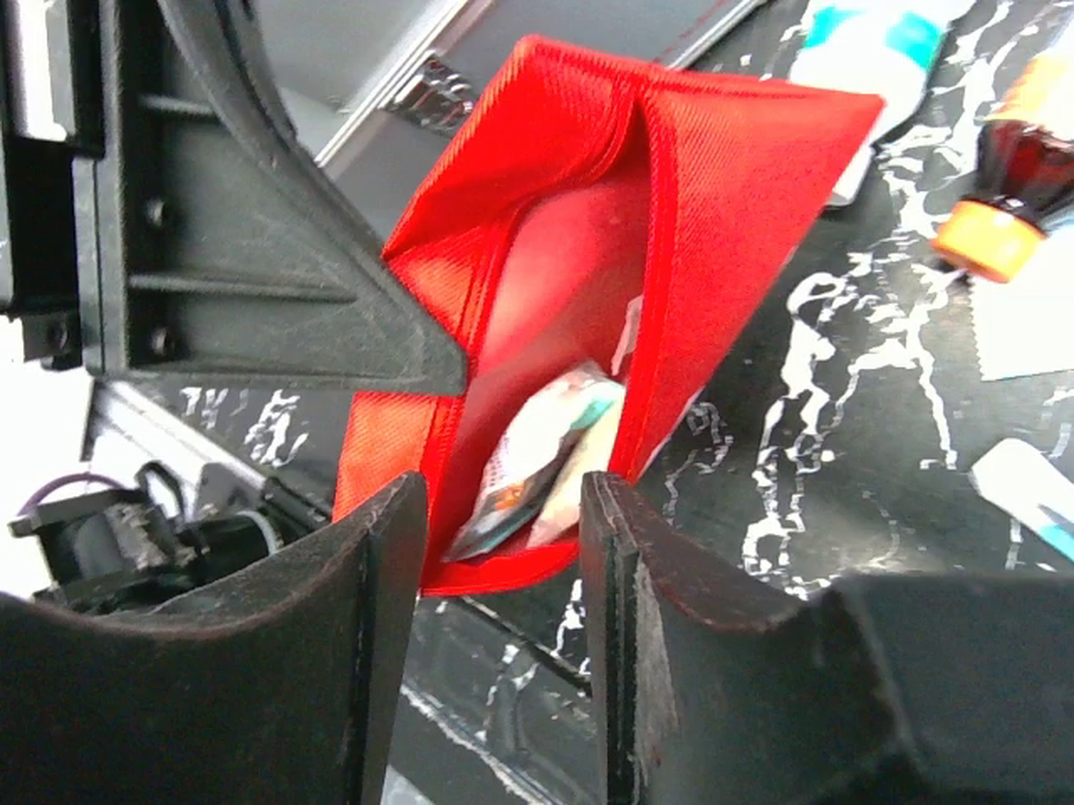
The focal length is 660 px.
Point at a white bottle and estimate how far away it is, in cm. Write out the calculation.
Pixel: (866, 46)
Edge pixels: (800, 49), (914, 110)
Size in the image = √((914 − 800)² + (110 − 49)²) = 129 px
True size ≈ 4.6 cm
Distance from the camera = focal length × true size ÷ size in the image = 660 × 4.6 ÷ 129 = 23.5 cm
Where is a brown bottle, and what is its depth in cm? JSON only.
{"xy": [1024, 183], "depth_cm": 20.1}
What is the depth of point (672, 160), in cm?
13.8
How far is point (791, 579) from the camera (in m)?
0.274
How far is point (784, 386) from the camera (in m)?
0.276
